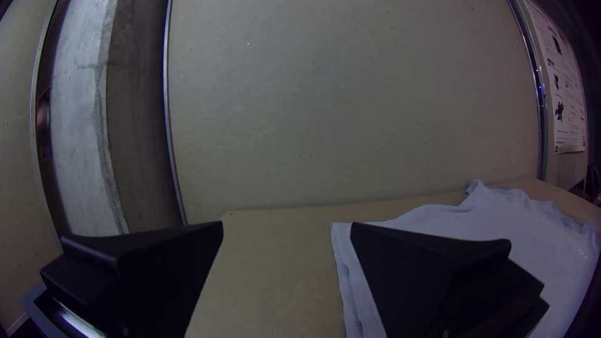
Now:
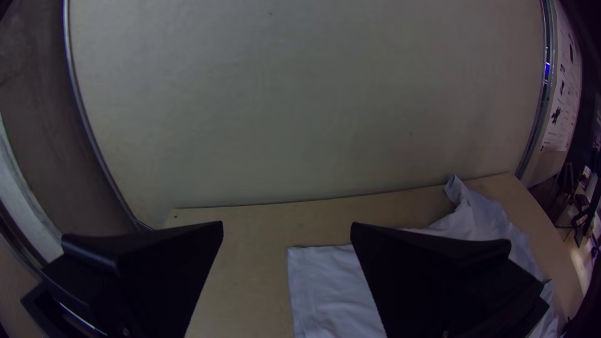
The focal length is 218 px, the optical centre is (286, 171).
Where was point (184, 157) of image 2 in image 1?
[246, 162]
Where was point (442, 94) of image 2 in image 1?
[443, 106]
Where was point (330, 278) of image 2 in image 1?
hidden
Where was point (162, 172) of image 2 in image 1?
[225, 175]
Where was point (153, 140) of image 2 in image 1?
[223, 146]
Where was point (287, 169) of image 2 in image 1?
[329, 175]
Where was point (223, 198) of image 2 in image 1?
[275, 202]
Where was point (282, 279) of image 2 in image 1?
[325, 243]
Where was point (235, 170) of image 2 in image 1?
[287, 175]
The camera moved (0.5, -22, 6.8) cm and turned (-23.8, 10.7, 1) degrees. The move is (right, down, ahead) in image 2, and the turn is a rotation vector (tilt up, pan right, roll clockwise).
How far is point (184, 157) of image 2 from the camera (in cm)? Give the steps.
Match in image 1: (246, 162)
Lens distortion: too large to triangulate
Depth by eye ~ 42.6 cm
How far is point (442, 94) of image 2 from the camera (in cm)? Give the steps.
Match in image 1: (443, 106)
Lens distortion: too large to triangulate
Depth by eye ~ 37.9 cm
